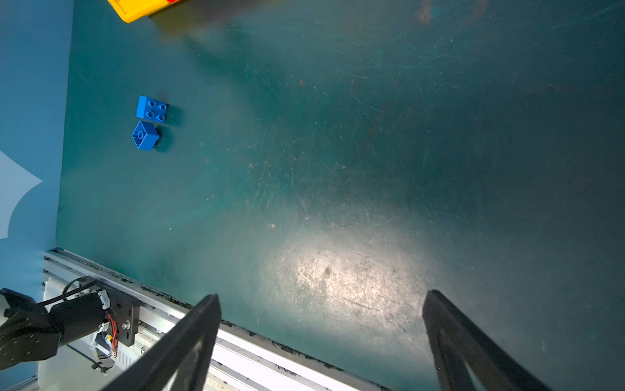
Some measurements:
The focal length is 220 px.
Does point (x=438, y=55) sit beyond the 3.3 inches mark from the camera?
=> Yes
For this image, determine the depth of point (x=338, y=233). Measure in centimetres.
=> 22.9
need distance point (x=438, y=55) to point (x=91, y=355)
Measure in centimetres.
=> 71.5
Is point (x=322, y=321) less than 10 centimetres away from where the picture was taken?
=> No
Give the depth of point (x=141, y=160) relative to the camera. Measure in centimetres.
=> 38.4
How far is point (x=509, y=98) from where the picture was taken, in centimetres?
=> 17.4
